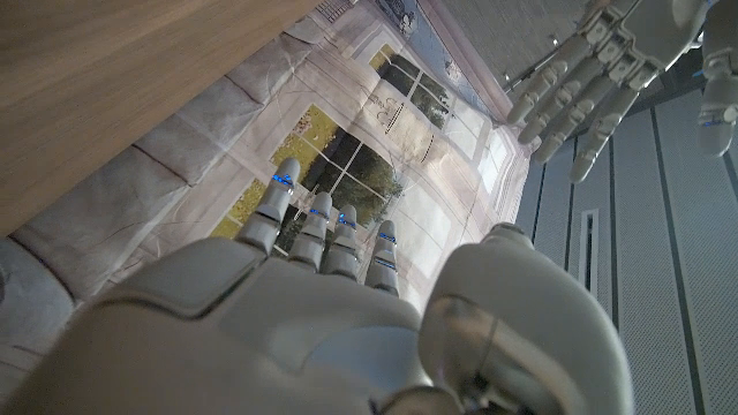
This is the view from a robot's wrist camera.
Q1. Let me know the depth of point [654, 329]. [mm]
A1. approx. 1003 millimetres

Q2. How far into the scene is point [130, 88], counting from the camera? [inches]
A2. approx. 11.6 inches

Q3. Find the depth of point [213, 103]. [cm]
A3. approx. 44.6 centimetres

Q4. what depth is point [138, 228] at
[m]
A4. approx. 0.367 metres

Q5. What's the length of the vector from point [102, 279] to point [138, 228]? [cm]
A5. approx. 7.2 centimetres

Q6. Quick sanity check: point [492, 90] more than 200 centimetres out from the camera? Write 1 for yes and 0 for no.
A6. 0

